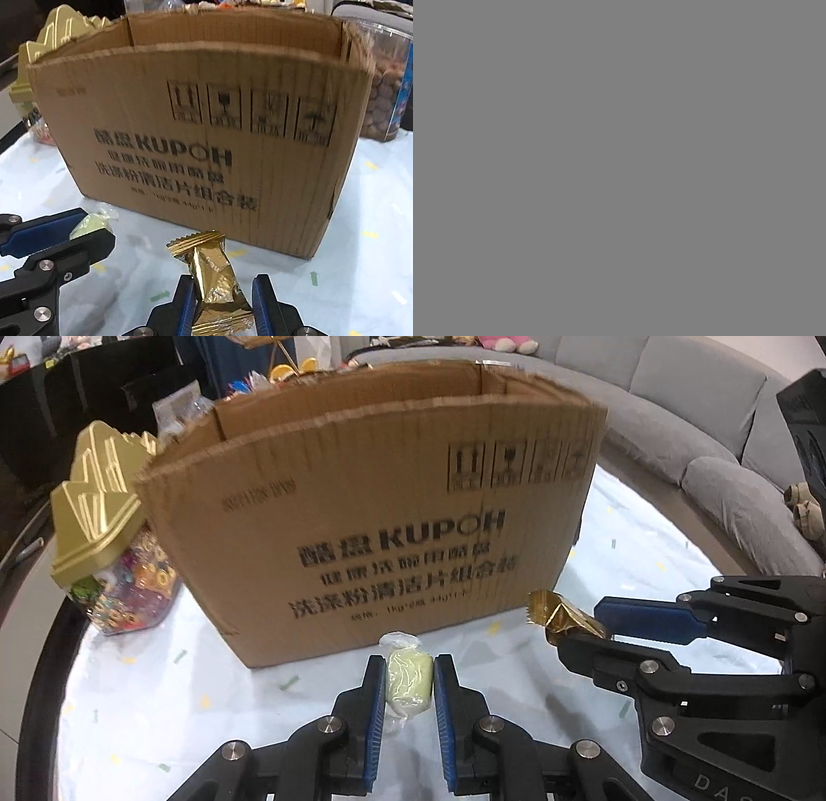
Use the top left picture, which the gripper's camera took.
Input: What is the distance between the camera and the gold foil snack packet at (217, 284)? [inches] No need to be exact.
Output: 4 inches.
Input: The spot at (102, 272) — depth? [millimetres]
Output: 200 millimetres.
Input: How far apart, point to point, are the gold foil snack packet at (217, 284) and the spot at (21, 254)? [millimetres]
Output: 107 millimetres.
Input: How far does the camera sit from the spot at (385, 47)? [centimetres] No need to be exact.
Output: 23 centimetres.
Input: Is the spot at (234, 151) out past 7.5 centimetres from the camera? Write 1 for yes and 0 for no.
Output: 1
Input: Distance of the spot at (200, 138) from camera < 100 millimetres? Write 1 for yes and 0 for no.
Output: 0
